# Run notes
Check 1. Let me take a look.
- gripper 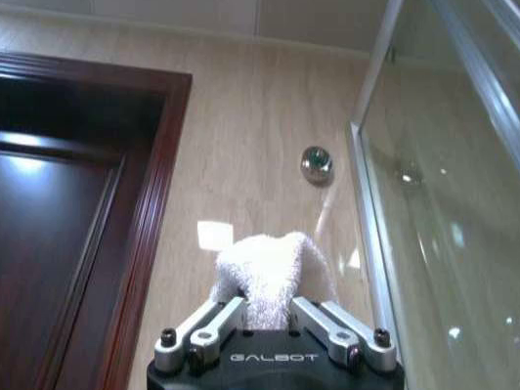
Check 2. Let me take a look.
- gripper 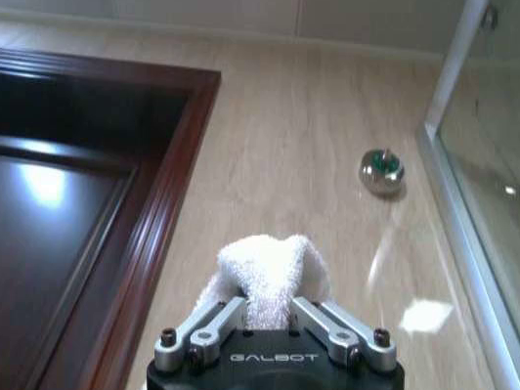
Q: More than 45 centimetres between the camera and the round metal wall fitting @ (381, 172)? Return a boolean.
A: true
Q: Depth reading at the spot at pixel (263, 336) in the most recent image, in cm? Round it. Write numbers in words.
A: sixteen centimetres
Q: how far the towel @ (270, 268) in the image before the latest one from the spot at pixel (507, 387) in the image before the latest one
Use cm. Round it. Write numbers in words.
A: forty-eight centimetres
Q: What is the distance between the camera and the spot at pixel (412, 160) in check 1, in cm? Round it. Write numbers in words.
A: seventy-six centimetres
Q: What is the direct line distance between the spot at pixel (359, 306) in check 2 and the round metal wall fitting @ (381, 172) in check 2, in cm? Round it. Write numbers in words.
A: twenty-six centimetres
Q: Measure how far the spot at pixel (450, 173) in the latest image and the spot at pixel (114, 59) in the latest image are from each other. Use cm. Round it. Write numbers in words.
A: ninety centimetres
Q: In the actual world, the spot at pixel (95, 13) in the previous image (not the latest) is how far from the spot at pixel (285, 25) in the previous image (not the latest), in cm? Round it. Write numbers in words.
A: seventy-three centimetres
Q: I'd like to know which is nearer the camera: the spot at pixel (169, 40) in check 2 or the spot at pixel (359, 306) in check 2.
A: the spot at pixel (359, 306) in check 2
